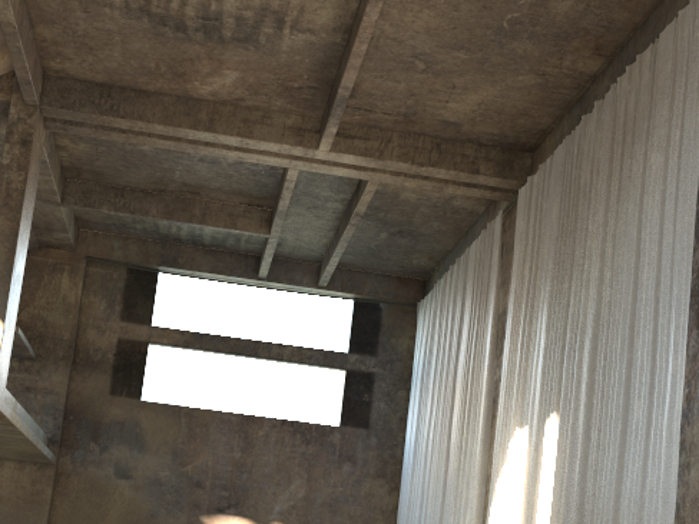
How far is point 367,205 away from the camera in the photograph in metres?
23.6

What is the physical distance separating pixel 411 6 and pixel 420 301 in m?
13.9

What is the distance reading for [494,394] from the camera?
21.6 meters

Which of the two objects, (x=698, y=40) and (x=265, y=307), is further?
(x=265, y=307)

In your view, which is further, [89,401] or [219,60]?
[89,401]

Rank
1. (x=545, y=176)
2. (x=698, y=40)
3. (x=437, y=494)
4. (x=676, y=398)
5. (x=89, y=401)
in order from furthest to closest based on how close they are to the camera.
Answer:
(x=89, y=401) → (x=437, y=494) → (x=545, y=176) → (x=698, y=40) → (x=676, y=398)

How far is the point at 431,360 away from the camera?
88.3 ft

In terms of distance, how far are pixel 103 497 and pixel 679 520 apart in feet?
59.9

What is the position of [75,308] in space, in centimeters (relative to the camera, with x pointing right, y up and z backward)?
(-631, -109, -2902)

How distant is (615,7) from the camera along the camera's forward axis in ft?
54.0

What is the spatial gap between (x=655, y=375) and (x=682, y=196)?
1949 millimetres

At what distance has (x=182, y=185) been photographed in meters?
25.5

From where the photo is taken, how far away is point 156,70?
20.1 m

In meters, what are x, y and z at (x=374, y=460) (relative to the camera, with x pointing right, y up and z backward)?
(0.59, -4.68, -29.42)

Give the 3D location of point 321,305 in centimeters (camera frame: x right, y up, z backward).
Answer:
(-131, -209, -5932)

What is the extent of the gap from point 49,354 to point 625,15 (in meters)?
16.8

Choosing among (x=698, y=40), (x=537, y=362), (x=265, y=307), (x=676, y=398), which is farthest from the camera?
(x=265, y=307)

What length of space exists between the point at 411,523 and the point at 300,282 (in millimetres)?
6597

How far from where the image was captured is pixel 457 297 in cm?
2526

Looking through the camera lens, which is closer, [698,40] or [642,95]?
[698,40]

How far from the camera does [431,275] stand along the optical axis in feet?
97.3

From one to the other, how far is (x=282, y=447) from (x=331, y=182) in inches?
305

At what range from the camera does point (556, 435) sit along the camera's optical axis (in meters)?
17.0
